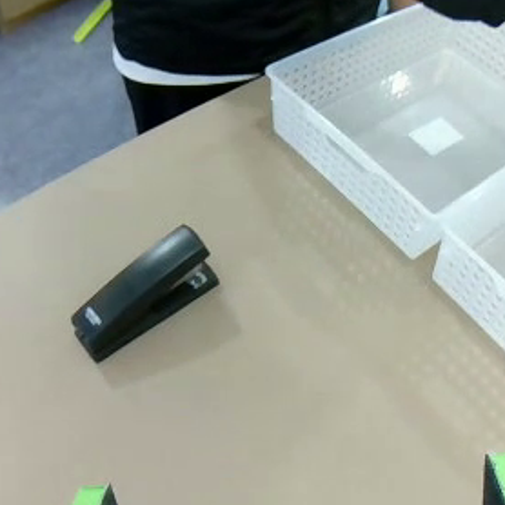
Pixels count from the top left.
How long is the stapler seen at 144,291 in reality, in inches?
Somewhere around 4.5in.
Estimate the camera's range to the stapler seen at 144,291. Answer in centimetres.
47.5cm from the camera.
